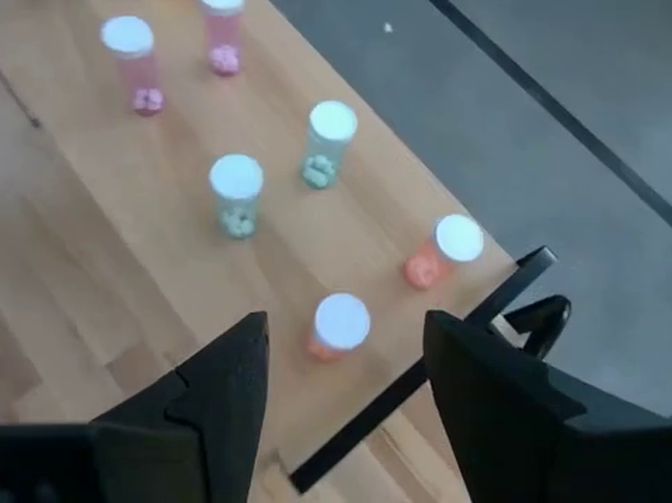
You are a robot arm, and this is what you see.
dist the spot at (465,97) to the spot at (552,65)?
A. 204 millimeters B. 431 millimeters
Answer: B
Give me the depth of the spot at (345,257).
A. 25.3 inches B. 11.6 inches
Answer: B
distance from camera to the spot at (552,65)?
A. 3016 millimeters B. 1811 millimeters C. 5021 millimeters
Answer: B
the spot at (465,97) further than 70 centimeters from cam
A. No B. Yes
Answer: B
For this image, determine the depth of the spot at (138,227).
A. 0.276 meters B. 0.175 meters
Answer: A
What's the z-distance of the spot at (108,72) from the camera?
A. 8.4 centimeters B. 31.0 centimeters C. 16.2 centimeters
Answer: B
